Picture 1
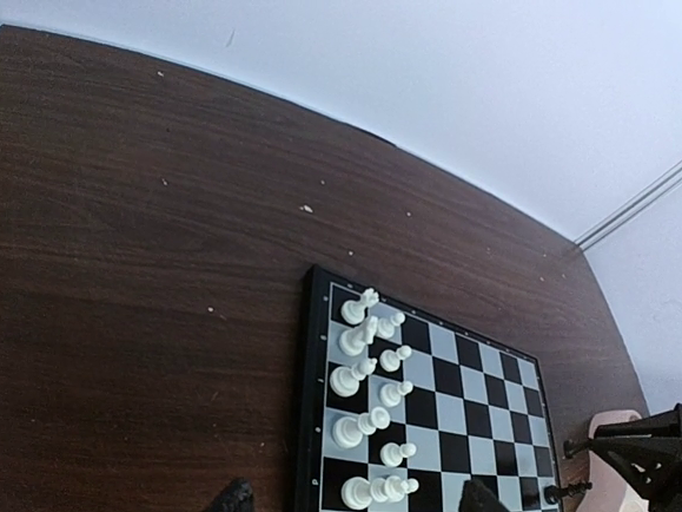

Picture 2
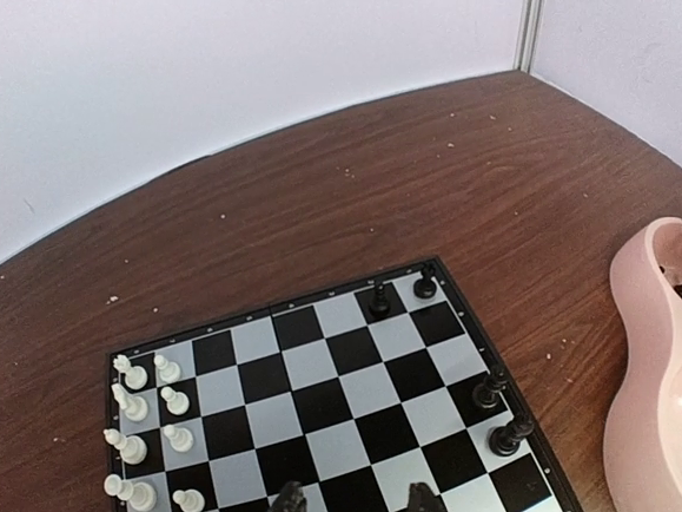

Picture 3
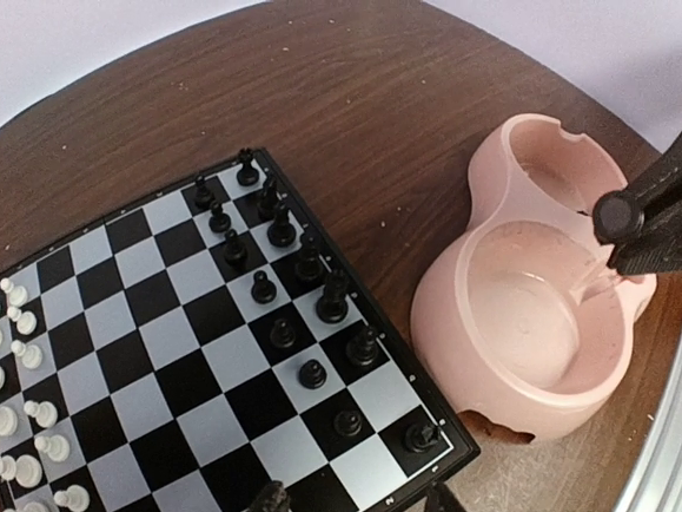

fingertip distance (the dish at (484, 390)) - 13.7 cm
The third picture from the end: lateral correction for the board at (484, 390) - Right
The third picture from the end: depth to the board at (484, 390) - 33.1 cm
